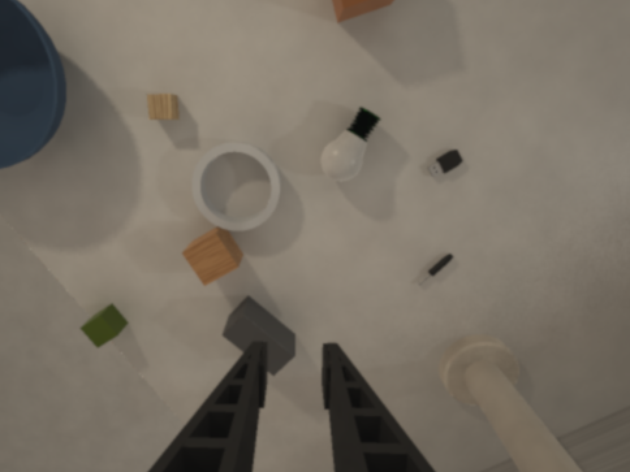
How far away from the viewer does the plug @ x=438, y=267 sit?
A. 28 cm B. 79 cm C. 47 cm D. 17 cm
=> C
what is distance of the spot at pixel x=372, y=252 to the camera
A. 92 cm B. 47 cm
=> B
Tell me the distance from the viewpoint to the USB stick @ x=445, y=163.
A. 76 cm B. 26 cm C. 44 cm
=> C
